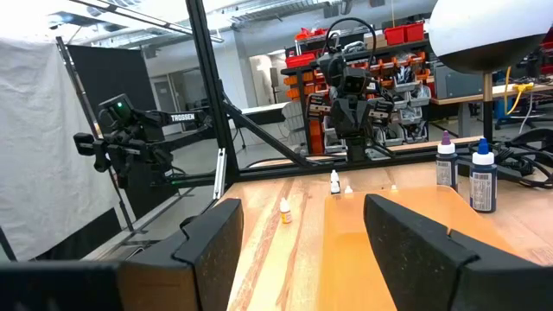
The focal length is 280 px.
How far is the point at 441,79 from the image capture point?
2.060 meters

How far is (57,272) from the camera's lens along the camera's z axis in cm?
3.5

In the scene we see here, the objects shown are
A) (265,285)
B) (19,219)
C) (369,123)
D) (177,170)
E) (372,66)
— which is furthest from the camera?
(372,66)

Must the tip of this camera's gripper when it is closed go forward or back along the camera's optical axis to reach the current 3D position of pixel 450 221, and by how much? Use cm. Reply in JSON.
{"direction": "forward", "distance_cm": 28.1}

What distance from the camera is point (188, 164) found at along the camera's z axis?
90.4 cm

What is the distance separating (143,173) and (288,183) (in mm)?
403

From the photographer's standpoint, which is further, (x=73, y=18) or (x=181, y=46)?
(x=181, y=46)

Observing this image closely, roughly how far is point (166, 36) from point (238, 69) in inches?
46.99

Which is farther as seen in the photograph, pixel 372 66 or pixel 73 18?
pixel 73 18

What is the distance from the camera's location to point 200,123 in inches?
32.76

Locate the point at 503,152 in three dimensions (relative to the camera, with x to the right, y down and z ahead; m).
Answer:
(0.436, -0.009, 0.533)

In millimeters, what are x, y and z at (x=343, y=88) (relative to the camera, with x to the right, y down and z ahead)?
(144, -149, 606)

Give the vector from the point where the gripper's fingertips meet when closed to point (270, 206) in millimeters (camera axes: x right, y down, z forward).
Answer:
(-26, 88, 502)

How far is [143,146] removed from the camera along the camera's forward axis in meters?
0.724

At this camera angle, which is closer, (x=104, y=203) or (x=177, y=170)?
(x=177, y=170)

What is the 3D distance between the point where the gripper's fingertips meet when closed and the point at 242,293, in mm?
300

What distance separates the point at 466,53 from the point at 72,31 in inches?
171.40

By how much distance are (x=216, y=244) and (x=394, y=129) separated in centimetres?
238.5

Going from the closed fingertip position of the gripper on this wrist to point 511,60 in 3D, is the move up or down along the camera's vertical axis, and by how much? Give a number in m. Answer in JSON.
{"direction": "up", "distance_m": 0.197}

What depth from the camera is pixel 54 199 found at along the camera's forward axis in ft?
5.624

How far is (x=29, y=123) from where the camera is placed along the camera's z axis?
1619mm

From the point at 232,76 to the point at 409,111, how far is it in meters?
3.206

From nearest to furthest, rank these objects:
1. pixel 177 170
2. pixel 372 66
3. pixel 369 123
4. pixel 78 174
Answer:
pixel 369 123, pixel 177 170, pixel 78 174, pixel 372 66

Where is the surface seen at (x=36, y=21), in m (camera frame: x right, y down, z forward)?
(-1.623, -0.918, 1.871)

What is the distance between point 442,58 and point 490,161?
25.4 cm

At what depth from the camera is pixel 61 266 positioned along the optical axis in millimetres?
35

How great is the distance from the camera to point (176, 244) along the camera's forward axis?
0.215ft
